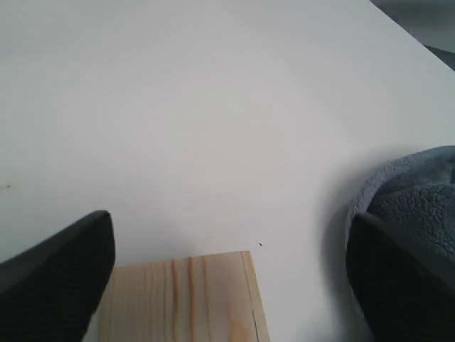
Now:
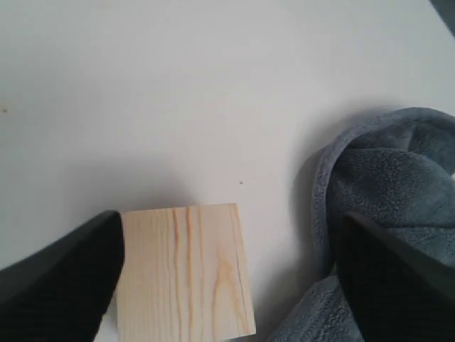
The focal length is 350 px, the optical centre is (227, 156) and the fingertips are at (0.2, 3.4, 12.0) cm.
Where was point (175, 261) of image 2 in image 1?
[174, 328]
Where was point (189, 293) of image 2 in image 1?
out of view
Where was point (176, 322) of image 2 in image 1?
out of view
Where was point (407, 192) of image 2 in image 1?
out of view
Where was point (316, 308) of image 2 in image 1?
out of view
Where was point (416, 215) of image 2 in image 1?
out of view
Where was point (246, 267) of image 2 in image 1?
[267, 334]
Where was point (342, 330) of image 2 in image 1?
out of view
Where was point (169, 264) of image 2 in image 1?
[166, 332]
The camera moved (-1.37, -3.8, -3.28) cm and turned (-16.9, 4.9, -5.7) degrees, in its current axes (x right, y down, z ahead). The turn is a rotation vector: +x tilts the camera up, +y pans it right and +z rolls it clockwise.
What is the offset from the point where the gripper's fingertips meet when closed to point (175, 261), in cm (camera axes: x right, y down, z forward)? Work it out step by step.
In image 1: (174, 328)
Lens distortion: small
With the camera's turn undone = (174, 328) rotated by (16.9, -4.9, 5.7) degrees = (138, 208)
Parallax in y = 208 - 261 = -53 px
Pixels from centre = 208 - 156 = 52 px
Depth = (focal length · move down - pixels from centre · move ahead) / parallax = (350 · (-3.8) - 52 · (-3.28)) / (-53) = (-1330 - (-170.56)) / (-53) = -1159.44 / (-53) = 21.9 cm
Right of the camera = (x - centre x) · depth / focal length = (175 - 227) · 21.9 / 350 = -3.3 cm
Down from the camera = (y - centre y) · depth / focal length = (261 - 156) · 21.9 / 350 = 6.6 cm
From the fingertips = (right, down, depth) - fingertips = (-3.3, 6.6, 21.9) - (0.2, 3.4, 12.0) = (-3.5, 3.2, 9.9) cm
Between the fingers? no
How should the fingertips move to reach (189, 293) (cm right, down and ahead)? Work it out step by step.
In image 1: out of view, so can't triangulate
Estimated depth ≈ 20.8 cm
Right of the camera = (x - centre x) · depth / focal length = (189 - 227) · 20.8 / 350 = -2.3 cm
Down from the camera = (y - centre y) · depth / focal length = (293 - 156) · 20.8 / 350 = 8.1 cm
From the fingertips = (right, down, depth) - fingertips = (-2.3, 8.1, 20.8) - (0.2, 3.4, 12.0) = (-2.5, 4.7, 8.8) cm
Between the fingers? no
